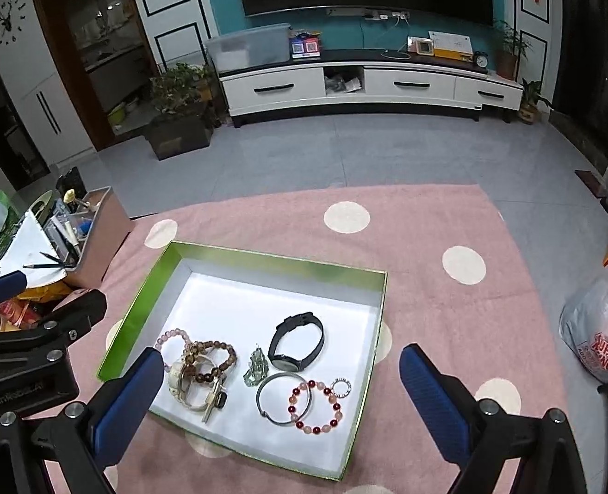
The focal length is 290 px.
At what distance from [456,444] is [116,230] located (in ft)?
1.85

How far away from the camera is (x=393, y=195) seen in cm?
46.4

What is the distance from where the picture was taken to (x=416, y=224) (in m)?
0.42

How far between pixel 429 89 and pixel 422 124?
24.3 cm

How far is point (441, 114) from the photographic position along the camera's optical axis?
1609mm

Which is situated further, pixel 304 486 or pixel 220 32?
pixel 220 32

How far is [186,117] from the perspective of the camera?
144.3cm

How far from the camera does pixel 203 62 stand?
5.108ft

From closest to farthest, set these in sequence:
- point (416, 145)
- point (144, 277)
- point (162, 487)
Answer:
point (162, 487)
point (144, 277)
point (416, 145)

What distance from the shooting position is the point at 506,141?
1428mm

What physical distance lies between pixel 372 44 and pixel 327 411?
2031 millimetres

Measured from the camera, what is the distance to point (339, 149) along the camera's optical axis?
140.7 cm

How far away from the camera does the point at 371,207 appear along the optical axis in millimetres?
453

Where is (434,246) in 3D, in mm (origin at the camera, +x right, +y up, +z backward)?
(192, 3, -389)

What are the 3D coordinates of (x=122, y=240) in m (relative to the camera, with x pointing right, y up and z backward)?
(-0.348, 0.018, -0.471)

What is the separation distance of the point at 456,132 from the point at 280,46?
1.15 meters

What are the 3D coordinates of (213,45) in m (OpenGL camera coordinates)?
(-0.486, 1.166, -1.264)

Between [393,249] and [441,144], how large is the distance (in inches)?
52.46

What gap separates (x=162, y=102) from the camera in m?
1.54

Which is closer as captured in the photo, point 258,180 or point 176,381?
point 176,381

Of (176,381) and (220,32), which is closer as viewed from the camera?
(176,381)

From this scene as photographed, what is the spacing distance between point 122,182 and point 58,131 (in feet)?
4.37

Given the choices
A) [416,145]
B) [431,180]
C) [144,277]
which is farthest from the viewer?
[416,145]
